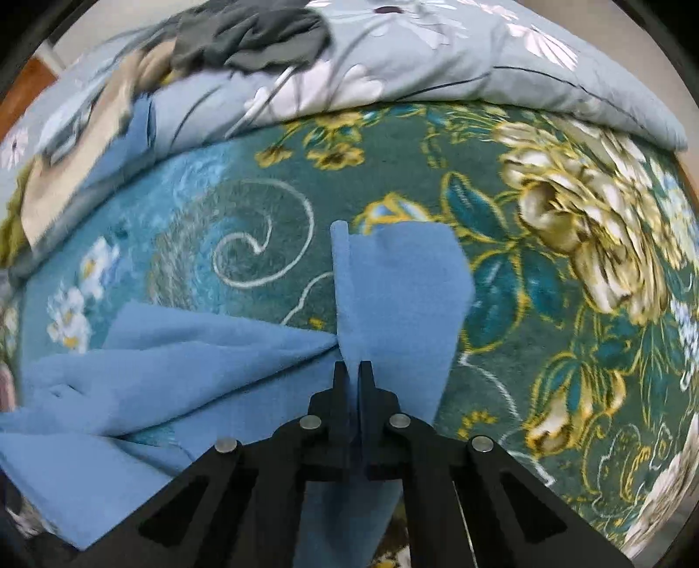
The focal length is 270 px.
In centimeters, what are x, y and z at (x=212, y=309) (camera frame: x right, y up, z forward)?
(-8.7, -0.8, 15.7)

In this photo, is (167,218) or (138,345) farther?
(167,218)

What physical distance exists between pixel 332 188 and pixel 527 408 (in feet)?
0.613

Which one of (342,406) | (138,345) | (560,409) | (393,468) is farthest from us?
(138,345)

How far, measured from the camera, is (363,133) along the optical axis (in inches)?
7.10

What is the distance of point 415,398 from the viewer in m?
0.124

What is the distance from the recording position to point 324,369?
0.134 m

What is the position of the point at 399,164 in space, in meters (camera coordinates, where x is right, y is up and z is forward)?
(0.036, 0.094, 0.170)

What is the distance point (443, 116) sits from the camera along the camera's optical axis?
18.1 cm

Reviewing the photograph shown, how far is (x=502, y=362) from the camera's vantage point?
0.426 feet

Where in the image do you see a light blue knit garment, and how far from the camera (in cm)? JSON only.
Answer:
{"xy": [183, 362], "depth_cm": 13.5}

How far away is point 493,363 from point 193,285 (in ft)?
0.644

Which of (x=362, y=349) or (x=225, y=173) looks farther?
(x=225, y=173)

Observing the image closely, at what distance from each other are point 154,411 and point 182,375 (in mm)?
39

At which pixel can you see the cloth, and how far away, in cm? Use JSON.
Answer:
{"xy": [402, 284], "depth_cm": 14.2}

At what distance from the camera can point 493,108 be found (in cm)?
18.2

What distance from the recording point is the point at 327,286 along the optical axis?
0.152 m

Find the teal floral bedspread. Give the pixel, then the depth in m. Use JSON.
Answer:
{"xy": [545, 306], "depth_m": 0.134}

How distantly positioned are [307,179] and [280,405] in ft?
0.483

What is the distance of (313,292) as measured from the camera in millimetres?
152
